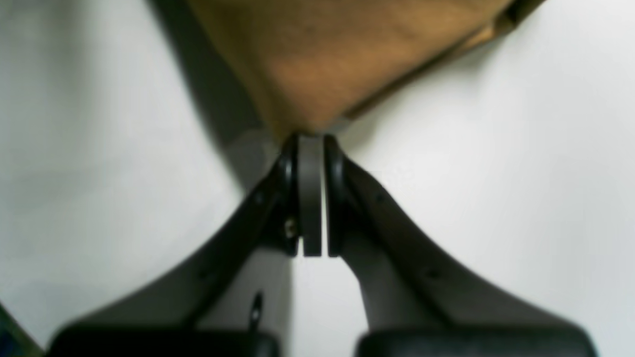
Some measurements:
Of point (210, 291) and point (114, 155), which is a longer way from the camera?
Point (114, 155).
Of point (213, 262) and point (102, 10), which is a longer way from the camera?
Point (102, 10).
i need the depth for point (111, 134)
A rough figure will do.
130 millimetres.
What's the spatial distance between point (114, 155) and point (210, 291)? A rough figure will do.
112 millimetres.
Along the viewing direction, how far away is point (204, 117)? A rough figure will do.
142 millimetres.
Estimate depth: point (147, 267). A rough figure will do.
139 millimetres.
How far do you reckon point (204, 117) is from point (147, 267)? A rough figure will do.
78 millimetres.
